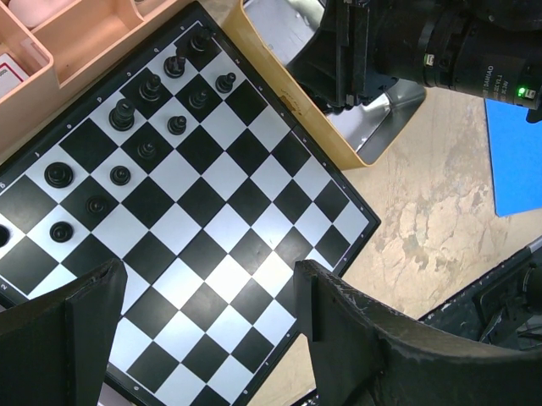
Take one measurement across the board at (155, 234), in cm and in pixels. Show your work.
Real size ≈ 28.0 cm
Opposite edges: (56, 119), (271, 368)
Size in pixels = √((271 − 56)² + (368 − 119)²) = 329 px
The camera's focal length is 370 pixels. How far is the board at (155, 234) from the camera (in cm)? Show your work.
Distance from the camera = focal length × real size ÷ size in pixels = 370 × 28.0 ÷ 329 = 31.5 cm
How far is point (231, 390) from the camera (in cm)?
32.0
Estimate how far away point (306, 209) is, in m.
0.350
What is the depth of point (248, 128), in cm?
32.9
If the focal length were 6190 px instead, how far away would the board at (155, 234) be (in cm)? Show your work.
Distance from the camera = focal length × real size ÷ size in pixels = 6190 × 28.0 ÷ 329 = 526.8 cm
